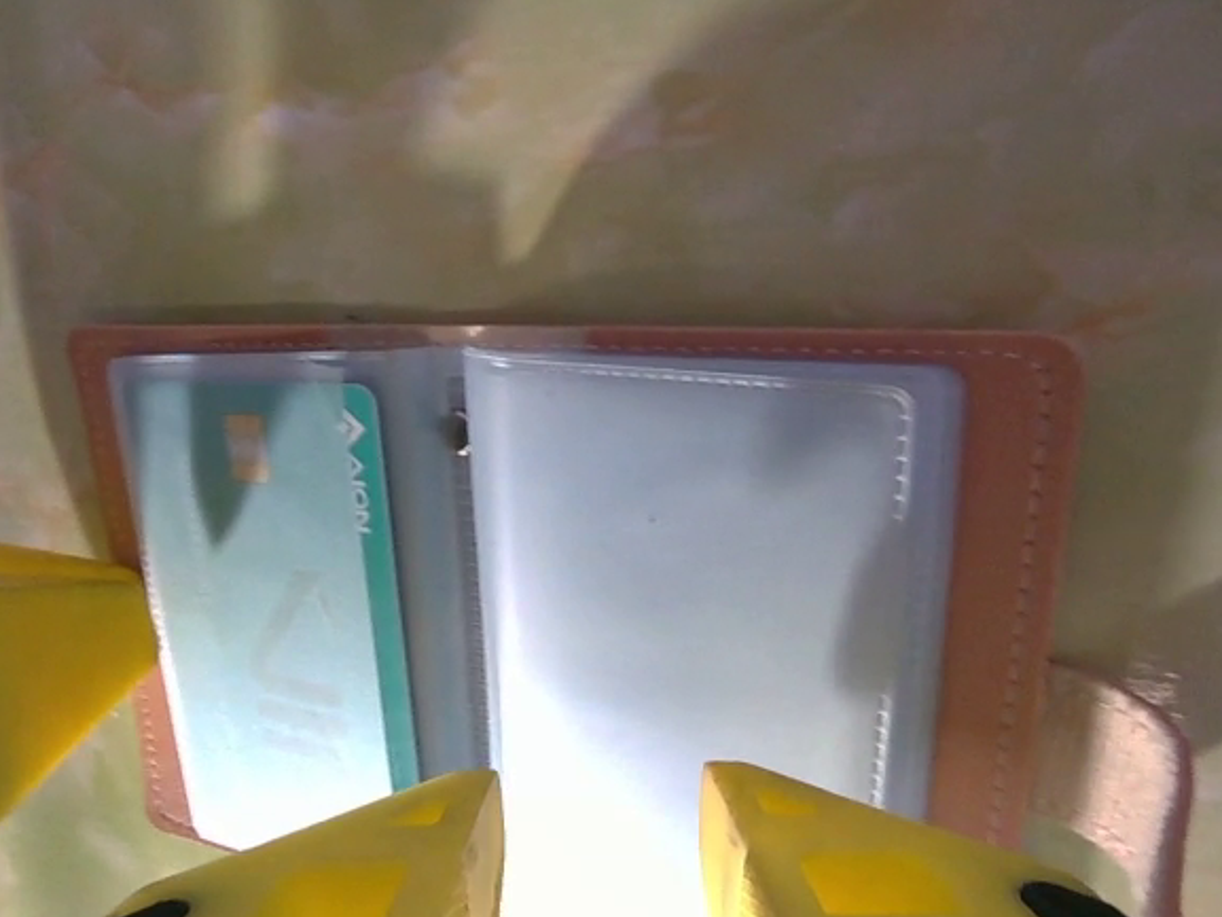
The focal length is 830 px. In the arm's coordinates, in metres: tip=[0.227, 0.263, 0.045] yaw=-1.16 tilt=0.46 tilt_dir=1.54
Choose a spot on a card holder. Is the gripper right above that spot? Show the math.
Card holder: at (1002, 568)
Spot straight below the gripper: (677, 698)
Offset right in the picture ≈ 0.040 m
Offset up in the picture ≈ 0.023 m
Picture right, in the arm's axes = (cos(yaw), sin(yaw)) = (cos(-1.16), sin(-1.16)) = (0.399, -0.917)
Picture up, in the arm's axes = (-sin(yaw), cos(yaw)) = (0.917, 0.399)
Move = offset right * picture right + offset up * picture up = 0.040 * (0.399, -0.917) + 0.023 * (0.917, 0.399) = (0.037, -0.028) m
New position = tip + move = (0.227, 0.263) + (0.037, -0.028) = (0.264, 0.235) m
Length of the move = sqrt(0.037^2 + (-0.028)^2) = 0.046 m
Lined up (within 0.02 m)? 0.046 >= 0.02, so no
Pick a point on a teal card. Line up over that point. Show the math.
Teal card: at (286, 610)
Spot straight below the gripper: (677, 698)
Offset right in the picture ≈ -0.066 m
Offset up in the picture ≈ 0.006 m
Picture right, in the arm's axes = (cos(yaw), sin(yaw)) = (cos(-1.16), sin(-1.16)) = (0.399, -0.917)
Picture up, in the arm's axes = (-sin(yaw), cos(yaw)) = (0.917, 0.399)
Move = offset right * picture right + offset up * picture up = -0.066 * (0.399, -0.917) + 0.006 * (0.917, 0.399) = (-0.021, 0.063) m
New position = tip + move = (0.227, 0.263) + (-0.021, 0.063) = (0.206, 0.326) m
Length of the move = sqrt((-0.021)^2 + 0.063^2) = 0.066 m
Lined up to begin with (within 0.02 m)? 0.066 >= 0.02, so no
